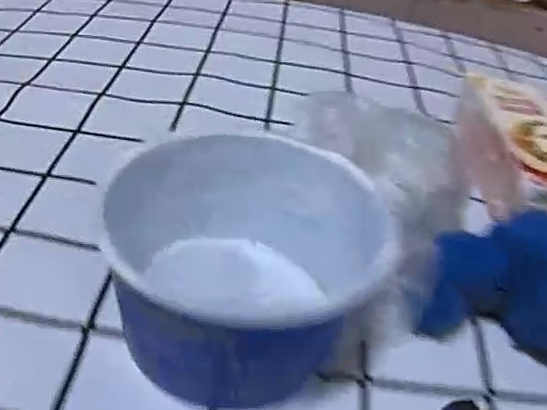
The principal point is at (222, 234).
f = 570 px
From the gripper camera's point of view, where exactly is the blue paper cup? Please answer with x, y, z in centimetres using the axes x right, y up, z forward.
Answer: (1.3, 0.0, 20.6)
